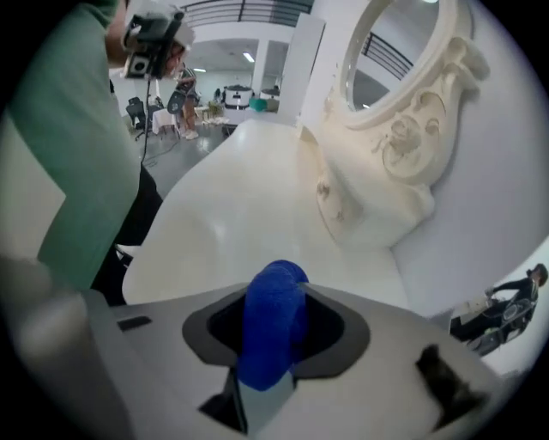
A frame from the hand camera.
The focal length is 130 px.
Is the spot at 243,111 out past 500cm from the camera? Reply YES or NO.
NO
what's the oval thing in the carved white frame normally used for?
looking at your reflection
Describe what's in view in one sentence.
A gripper holds a fuzzy blue object over a cream-white tabletop with an ornate mirror on it, while a person in green stands on the left in a large room with more people in the background.
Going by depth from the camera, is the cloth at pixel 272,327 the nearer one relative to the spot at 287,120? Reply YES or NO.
YES
